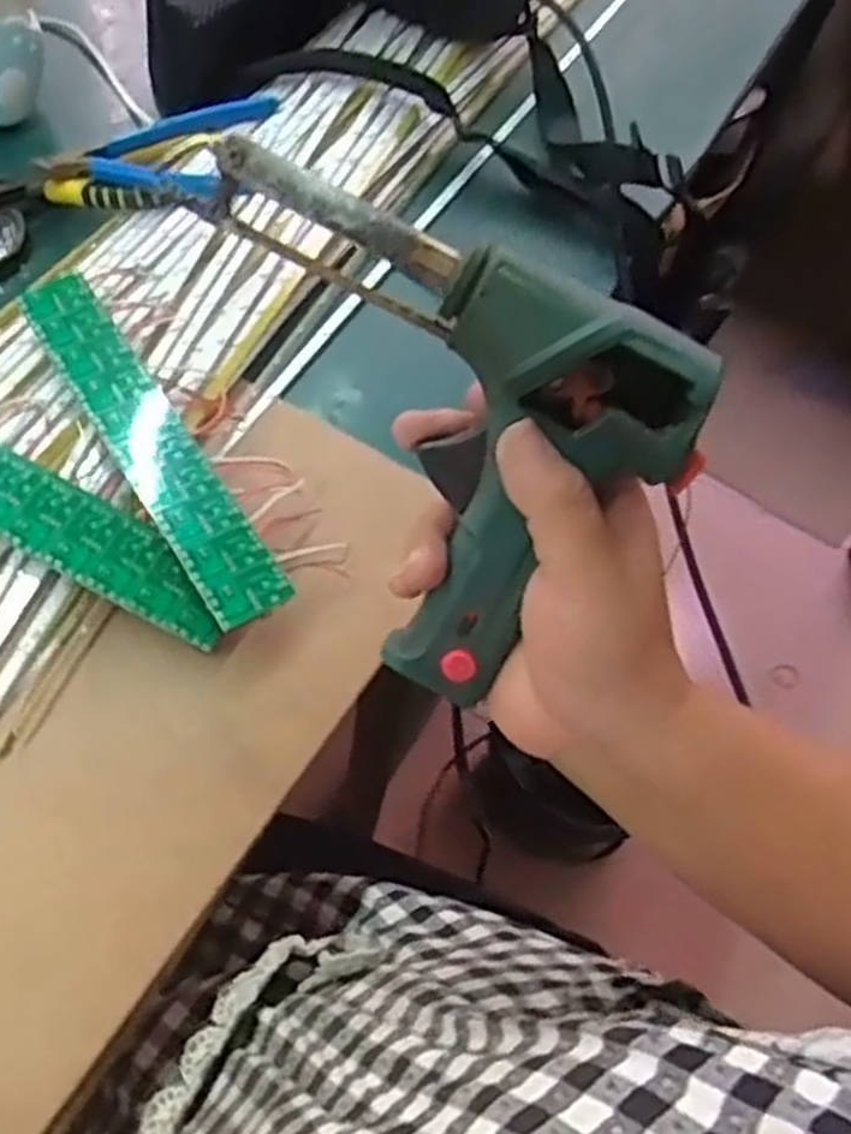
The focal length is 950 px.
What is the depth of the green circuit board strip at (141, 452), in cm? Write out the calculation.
Edge pixels: (40, 282), (263, 616)
Physical size: about 18.3 cm
Apparent size = sqrt((263 - 40)^2 + (616 - 282)^2) = 402 px
Distance = focal length * physical size / apparent size = 950 * 18.3 / 402 = 43.2 cm
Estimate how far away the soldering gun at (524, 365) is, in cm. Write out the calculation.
Edge pixels: (209, 147), (722, 369)
Physical size: about 18.5 cm
Apparent size = sqrt((722 - 209)^2 + (369 - 147)^2) = 559 px
Distance = focal length * physical size / apparent size = 950 * 18.5 / 559 = 31.4 cm
